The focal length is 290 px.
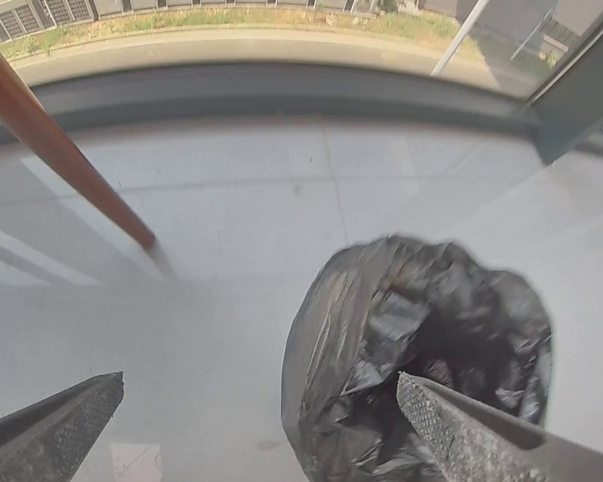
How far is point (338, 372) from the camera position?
16.1cm

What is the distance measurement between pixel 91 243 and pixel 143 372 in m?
0.21

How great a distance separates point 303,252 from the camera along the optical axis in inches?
18.04

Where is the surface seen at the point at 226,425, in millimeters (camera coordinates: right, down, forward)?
(-95, 255, 354)

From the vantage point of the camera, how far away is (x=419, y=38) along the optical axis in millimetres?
523

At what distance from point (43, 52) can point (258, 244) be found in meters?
0.54

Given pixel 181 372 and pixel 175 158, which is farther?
pixel 175 158

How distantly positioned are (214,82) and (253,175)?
18.9 centimetres

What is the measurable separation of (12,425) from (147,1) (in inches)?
22.17

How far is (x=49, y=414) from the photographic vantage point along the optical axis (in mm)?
51

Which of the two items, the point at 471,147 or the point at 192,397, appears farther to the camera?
the point at 471,147

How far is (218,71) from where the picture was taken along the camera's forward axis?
1.569 ft

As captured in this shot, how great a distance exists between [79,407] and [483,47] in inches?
33.85

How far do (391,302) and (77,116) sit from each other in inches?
22.41

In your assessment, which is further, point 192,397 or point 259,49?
point 259,49

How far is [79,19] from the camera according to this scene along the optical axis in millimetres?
327

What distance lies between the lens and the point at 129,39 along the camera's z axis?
395 millimetres

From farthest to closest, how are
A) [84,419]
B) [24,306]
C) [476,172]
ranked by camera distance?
[476,172] > [24,306] > [84,419]

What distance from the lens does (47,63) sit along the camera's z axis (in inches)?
14.24

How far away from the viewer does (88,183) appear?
0.21 metres

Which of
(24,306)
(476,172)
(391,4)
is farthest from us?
(476,172)

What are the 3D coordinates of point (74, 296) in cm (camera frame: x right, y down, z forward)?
(-33.4, 8.5, 35.1)

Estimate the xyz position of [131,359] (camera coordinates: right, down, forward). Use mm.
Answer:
(-232, 170, 348)
